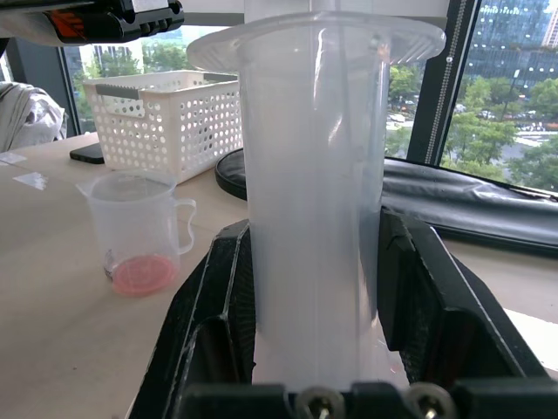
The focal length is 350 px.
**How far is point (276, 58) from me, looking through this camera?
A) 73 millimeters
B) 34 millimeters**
A)

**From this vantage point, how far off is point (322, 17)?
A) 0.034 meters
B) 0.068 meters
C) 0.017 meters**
B)

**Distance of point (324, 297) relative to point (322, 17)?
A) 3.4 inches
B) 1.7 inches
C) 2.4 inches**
C)

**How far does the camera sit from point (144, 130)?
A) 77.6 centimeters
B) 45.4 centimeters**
B)

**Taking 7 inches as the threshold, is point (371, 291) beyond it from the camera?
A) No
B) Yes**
A)

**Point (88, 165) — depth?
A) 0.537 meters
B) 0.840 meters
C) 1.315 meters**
A)

